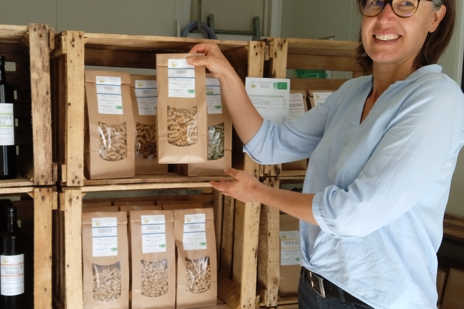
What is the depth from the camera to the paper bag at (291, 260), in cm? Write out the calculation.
Edges: (289, 215), (289, 296)
Real span across the line of sight ~ 24.3 cm
Apparent span = 296 - 215 = 81 px
Focal length ~ 570 px
Depth = focal length * real span / apparent span = 570 * 24.3 / 81 = 171.0 cm
